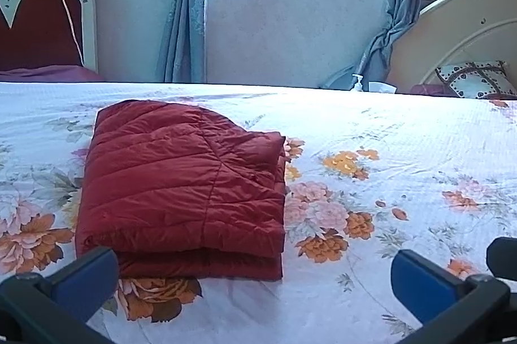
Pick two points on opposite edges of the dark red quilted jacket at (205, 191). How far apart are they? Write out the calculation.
Actual size ≈ 23.6 cm
Opposite edges: (82, 188), (285, 193)
Size in the image = √((285 - 82)² + (193 - 188)²) = 203 px
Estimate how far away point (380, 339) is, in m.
0.330
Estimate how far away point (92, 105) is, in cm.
84.1
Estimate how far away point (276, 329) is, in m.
0.347
